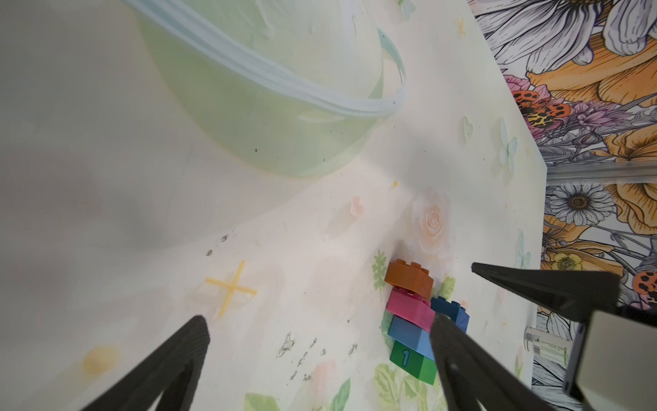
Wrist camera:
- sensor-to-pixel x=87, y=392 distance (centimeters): 10.4
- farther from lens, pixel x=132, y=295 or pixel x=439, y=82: pixel x=439, y=82
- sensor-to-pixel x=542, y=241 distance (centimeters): 68.5
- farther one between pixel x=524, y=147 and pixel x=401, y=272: pixel x=524, y=147
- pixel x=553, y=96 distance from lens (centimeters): 47.8
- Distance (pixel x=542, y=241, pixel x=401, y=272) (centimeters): 74.7
